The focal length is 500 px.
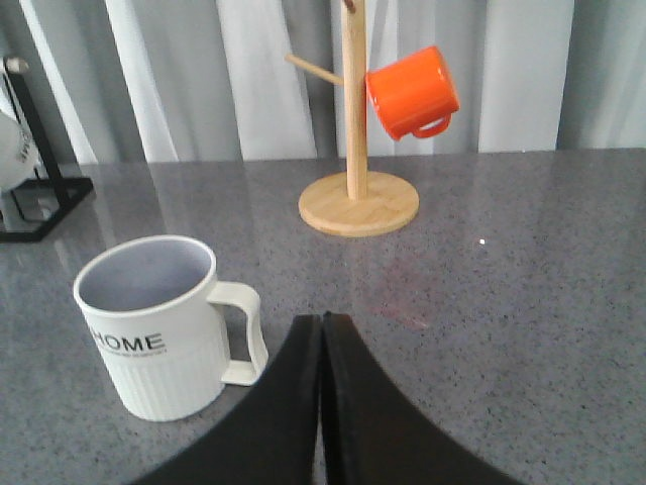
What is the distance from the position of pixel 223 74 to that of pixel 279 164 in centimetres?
13.5

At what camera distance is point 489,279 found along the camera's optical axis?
42.9 cm

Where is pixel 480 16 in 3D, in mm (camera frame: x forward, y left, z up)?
(579, -186, 247)

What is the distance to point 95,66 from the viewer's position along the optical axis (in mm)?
664

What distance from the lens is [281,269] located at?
18.13 inches

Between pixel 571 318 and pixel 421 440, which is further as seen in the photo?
pixel 571 318

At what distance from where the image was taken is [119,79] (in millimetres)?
678

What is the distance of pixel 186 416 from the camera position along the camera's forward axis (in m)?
0.327

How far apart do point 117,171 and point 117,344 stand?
0.449 meters

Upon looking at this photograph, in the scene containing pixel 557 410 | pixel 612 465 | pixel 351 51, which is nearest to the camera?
pixel 612 465

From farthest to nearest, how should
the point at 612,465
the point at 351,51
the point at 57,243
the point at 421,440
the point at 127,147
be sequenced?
1. the point at 127,147
2. the point at 57,243
3. the point at 351,51
4. the point at 612,465
5. the point at 421,440

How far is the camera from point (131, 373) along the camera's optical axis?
0.298 metres

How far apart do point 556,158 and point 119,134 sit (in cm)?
59.0

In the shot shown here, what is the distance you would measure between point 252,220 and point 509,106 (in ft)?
1.126

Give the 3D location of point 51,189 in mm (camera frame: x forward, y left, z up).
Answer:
(623, 333, 51)

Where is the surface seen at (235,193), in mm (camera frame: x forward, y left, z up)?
(599, 101, 45)

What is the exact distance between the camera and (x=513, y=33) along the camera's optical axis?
56.5 cm

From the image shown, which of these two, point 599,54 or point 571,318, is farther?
point 599,54

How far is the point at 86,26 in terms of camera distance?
637 millimetres

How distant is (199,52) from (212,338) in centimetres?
45.1

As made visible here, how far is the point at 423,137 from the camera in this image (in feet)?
1.683

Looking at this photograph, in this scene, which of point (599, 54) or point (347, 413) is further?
point (599, 54)

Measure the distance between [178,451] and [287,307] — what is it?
0.142m
